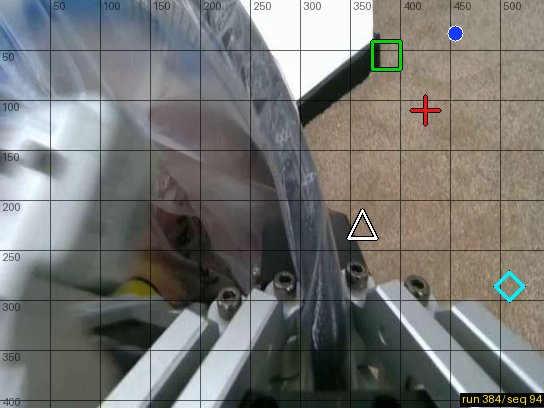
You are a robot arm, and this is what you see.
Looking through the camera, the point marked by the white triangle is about 0.440 metres away.
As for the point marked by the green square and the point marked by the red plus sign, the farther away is the point marked by the green square.
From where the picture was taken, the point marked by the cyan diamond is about 0.336 metres away.
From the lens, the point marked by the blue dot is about 0.523 metres away.
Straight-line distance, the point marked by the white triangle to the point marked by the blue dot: 0.352 metres.
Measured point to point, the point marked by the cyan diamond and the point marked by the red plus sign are 0.248 metres apart.
